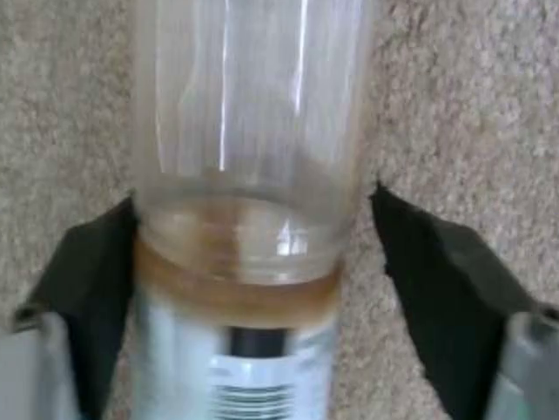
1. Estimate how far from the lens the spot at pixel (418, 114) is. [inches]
5.4 inches.
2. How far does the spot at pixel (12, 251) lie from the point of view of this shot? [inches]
5.0 inches.
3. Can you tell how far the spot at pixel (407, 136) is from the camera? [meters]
0.139 meters.
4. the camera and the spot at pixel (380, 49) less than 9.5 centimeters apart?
No.
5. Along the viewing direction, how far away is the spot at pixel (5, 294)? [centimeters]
12.9 centimeters.
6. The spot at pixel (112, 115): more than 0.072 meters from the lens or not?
Yes.
